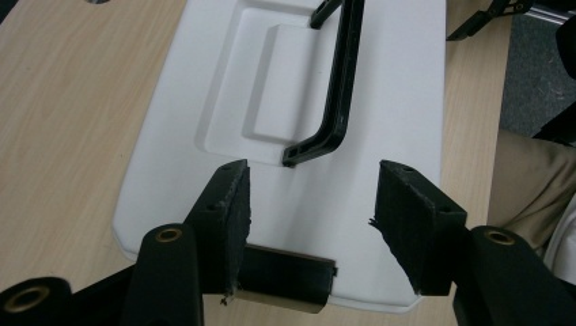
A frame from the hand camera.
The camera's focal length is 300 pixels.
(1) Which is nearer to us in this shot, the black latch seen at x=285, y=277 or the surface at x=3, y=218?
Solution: black latch seen at x=285, y=277
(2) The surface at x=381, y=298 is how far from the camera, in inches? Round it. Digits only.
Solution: 6
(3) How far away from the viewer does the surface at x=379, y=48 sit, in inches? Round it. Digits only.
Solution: 7
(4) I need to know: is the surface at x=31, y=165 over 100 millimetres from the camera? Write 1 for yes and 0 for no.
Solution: 1
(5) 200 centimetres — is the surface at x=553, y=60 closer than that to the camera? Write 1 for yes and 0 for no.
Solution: 1
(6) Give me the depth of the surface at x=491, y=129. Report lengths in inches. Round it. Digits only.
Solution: 13
